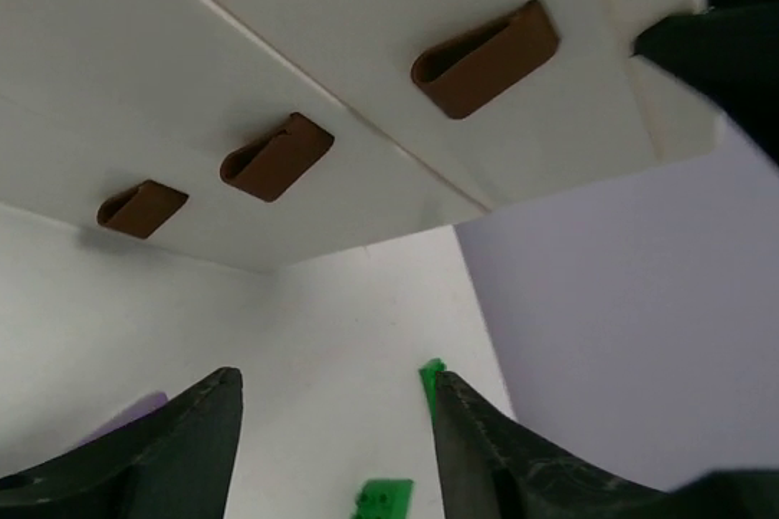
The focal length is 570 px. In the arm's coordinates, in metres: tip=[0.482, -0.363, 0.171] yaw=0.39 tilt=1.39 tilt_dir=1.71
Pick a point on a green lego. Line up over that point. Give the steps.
Green lego: at (384, 499)
Going straight down, the gripper lands at: (46, 436)
Gap right in the image ≈ 0.232 m
Gap up in the image ≈ -0.011 m
Image right, in the arm's axes = (cos(yaw), sin(yaw)) = (cos(0.39), sin(0.39)) = (0.925, 0.380)
Image up, in the arm's axes = (-sin(yaw), cos(yaw)) = (-0.380, 0.925)
Move = gap right · image right + gap up · image up = 0.232 · (0.925, 0.380) + (-0.011) · (-0.380, 0.925) = (0.219, 0.078) m
New position = tip + move = (0.482, -0.363) + (0.219, 0.078) = (0.701, -0.285) m
Distance to move = √(0.219² + 0.078²) = 0.232 m
Lined up to begin with (within 0.02 m)? 0.232 ≥ 0.02, so no
